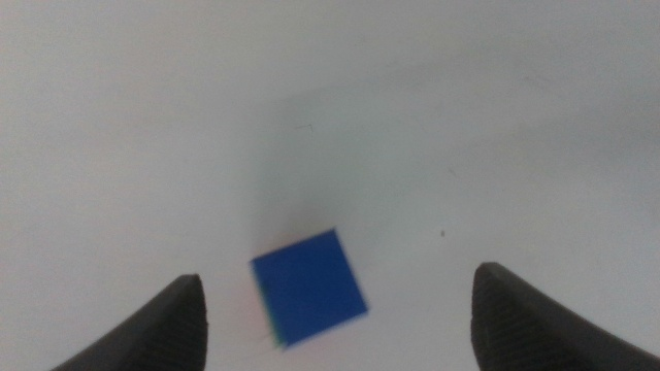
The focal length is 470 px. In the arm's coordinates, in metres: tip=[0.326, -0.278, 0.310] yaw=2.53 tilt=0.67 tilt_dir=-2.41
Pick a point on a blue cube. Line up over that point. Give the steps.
Blue cube: pixel (308, 285)
Spot straight below the gripper: (295, 318)
Error right in the picture ~ 0.007 m
Error up in the picture ~ 0.017 m
Picture right, in the arm's axes = (cos(yaw), sin(yaw)) = (cos(2.53), sin(2.53)) = (-0.819, 0.574)
Picture up, in the arm's axes = (-sin(yaw), cos(yaw)) = (-0.574, -0.819)
Move = error right * picture right + error up * picture up = 0.007 * (-0.819, 0.574) + 0.017 * (-0.574, -0.819) = (-0.015, -0.010) m
Goal = tip + move = (0.326, -0.278) + (-0.015, -0.010) = (0.311, -0.288) m
Length of the move = sqrt((-0.015)**2 + (-0.010)**2) = 0.018 m
Lined up already (within 0.02 m)? 0.018 < 0.02, so yes
